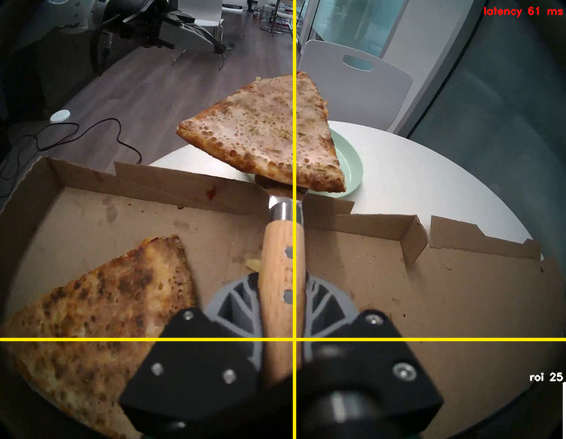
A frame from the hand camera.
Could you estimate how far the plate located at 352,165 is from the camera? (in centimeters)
31.5 cm

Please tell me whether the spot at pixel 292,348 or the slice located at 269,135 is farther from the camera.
The slice located at 269,135

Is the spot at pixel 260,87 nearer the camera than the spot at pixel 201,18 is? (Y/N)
Y

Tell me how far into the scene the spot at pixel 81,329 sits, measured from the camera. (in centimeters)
12.1 cm

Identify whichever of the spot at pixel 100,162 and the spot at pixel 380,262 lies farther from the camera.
The spot at pixel 100,162

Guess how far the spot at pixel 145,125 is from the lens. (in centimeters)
143.4 cm

